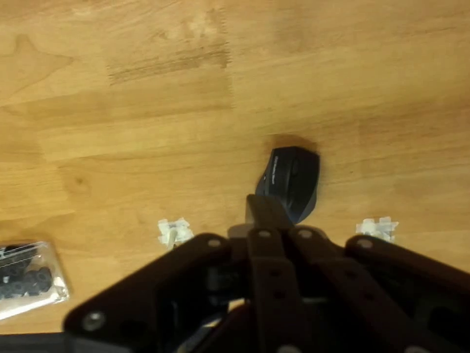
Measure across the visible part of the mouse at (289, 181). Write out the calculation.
Actual span ≈ 6.2 cm
Endpoints: (264, 170), (316, 193)
Apparent span = sqrt((316 - 264)^2 + (193 - 170)^2) = 57 px
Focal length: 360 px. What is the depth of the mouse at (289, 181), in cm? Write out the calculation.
Distance from the camera = focal length * actual span / apparent span = 360 * 6.2 / 57 = 39.2 cm
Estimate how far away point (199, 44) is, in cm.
37.3
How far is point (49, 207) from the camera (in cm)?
48.7
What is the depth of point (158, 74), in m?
0.39
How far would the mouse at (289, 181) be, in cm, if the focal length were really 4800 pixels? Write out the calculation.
Distance from the camera = focal length * actual span / apparent span = 4800 * 6.2 / 57 = 522.1 cm
